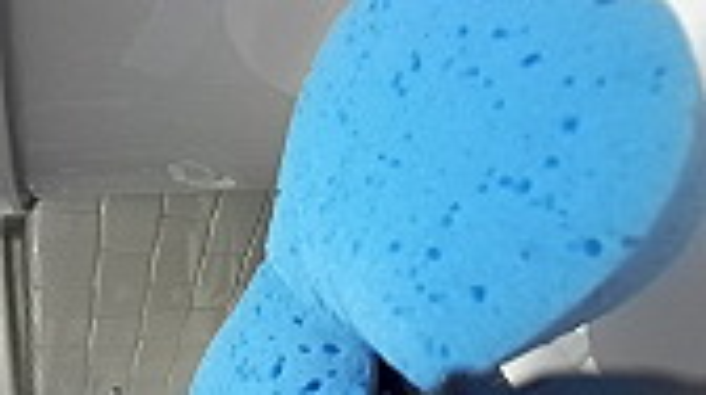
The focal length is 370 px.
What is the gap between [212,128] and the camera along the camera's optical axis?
1.010 feet

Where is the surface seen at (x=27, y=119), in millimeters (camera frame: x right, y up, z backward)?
(-227, 58, -262)

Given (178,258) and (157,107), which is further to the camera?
(178,258)

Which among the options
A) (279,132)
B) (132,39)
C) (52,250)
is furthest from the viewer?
(52,250)

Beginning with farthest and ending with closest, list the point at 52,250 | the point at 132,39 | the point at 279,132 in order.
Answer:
the point at 52,250 → the point at 279,132 → the point at 132,39

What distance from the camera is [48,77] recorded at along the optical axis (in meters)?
0.247

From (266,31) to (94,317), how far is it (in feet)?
2.070

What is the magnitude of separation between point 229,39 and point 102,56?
8.4cm

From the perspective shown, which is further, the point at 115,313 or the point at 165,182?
the point at 115,313

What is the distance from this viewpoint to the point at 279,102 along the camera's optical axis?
0.309 m

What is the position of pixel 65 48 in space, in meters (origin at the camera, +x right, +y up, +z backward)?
(-0.181, 0.100, -0.238)

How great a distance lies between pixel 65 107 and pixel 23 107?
26 millimetres

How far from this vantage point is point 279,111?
315 millimetres

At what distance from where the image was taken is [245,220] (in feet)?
2.168

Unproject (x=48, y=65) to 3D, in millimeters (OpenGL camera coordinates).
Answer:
(-196, 90, -242)

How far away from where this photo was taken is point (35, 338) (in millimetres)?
615

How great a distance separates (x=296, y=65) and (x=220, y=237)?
448mm

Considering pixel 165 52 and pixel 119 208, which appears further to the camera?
pixel 119 208

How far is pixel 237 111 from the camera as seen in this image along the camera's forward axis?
0.303 meters

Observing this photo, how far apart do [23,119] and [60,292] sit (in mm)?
445

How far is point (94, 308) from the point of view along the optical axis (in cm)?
63.5

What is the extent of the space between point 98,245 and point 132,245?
46 millimetres

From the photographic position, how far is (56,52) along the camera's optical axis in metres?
0.238
